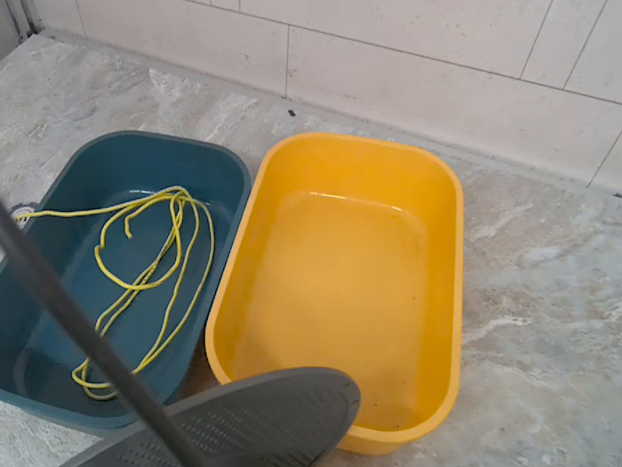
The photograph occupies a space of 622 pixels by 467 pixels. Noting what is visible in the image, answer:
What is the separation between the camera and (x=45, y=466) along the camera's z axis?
13.28 inches

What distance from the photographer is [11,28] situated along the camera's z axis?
26.85 inches

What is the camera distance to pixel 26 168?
506 mm

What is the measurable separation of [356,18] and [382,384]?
13.33 inches

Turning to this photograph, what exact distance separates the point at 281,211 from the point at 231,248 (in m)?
0.110

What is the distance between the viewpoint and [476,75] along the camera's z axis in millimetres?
528

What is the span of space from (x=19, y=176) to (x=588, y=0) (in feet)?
1.777

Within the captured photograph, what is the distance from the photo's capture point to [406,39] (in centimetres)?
52.8

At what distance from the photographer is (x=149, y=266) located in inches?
17.02

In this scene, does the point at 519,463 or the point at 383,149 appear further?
the point at 383,149

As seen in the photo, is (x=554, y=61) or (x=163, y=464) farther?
(x=554, y=61)

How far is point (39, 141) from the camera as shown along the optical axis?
0.530 m

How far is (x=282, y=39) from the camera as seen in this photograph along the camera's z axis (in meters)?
0.577

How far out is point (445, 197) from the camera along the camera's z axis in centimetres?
44.2

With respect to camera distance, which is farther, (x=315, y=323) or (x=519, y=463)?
(x=315, y=323)

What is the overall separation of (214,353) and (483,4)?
1.223 ft

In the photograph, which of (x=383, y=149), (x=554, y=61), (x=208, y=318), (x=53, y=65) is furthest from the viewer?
(x=53, y=65)

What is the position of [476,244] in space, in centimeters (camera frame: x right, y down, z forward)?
(14.3, 1.0, 48.3)

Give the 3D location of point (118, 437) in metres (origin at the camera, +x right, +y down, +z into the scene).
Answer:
(-0.064, 0.063, 0.162)

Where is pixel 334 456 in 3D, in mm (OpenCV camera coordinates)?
(13, 145, 360)

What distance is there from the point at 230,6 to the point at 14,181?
296mm

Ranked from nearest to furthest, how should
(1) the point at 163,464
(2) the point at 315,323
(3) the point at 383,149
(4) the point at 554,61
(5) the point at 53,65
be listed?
(1) the point at 163,464
(2) the point at 315,323
(3) the point at 383,149
(4) the point at 554,61
(5) the point at 53,65

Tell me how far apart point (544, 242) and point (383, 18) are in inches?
9.79
